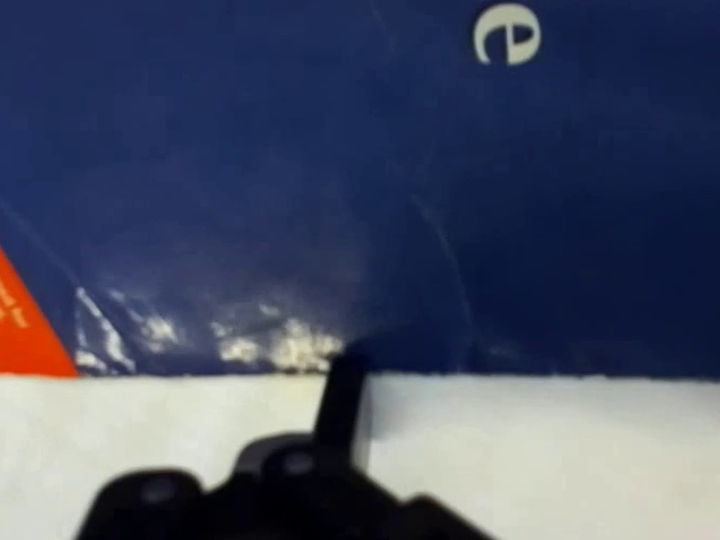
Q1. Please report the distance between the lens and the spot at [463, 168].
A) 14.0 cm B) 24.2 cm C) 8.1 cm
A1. A) 14.0 cm

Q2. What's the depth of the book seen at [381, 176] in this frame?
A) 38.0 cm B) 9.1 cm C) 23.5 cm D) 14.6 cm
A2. D) 14.6 cm

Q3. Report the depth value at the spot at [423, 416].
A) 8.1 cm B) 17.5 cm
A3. B) 17.5 cm

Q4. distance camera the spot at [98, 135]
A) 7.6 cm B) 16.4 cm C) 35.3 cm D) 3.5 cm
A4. B) 16.4 cm

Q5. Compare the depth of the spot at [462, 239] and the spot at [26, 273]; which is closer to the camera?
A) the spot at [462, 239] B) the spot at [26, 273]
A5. A) the spot at [462, 239]

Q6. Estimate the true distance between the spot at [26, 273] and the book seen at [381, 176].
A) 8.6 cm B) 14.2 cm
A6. A) 8.6 cm

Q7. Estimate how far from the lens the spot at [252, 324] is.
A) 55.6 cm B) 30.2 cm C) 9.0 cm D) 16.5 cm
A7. D) 16.5 cm

